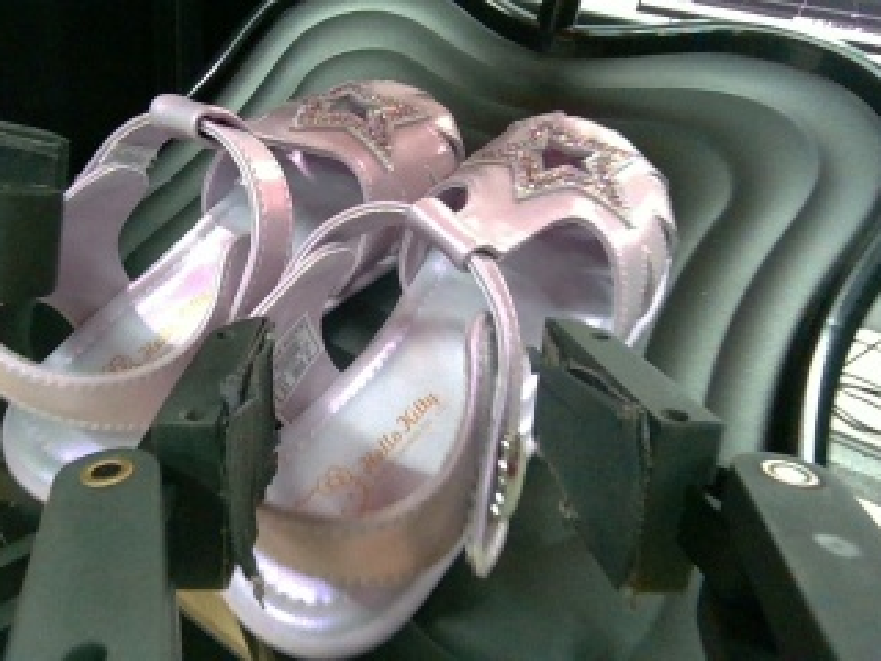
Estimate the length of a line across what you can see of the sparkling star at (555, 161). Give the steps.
Real size ≈ 4.0 cm
Endpoints: (478, 153), (621, 169)
Size in the image = sqrt((621 - 478)^2 + (169 - 153)^2) = 144 px
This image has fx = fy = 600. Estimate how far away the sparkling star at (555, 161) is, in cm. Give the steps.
Distance from the camera = focal length * real size / size in the image = 600 * 4.0 / 144 = 16.7 cm
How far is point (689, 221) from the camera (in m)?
0.200
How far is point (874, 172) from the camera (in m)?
0.200
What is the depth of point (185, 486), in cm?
7.2
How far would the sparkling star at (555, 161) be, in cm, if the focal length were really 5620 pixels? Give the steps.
Distance from the camera = focal length * real size / size in the image = 5620 * 4.0 / 144 = 156.1 cm
